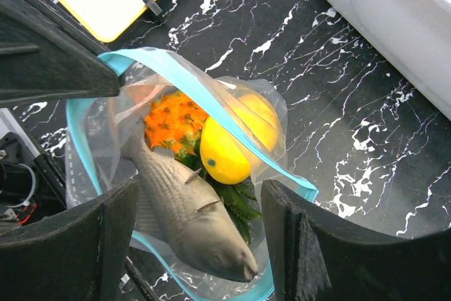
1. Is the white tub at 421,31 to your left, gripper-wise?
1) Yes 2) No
2)
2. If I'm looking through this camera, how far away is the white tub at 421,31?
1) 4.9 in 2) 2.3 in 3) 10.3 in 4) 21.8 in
3)
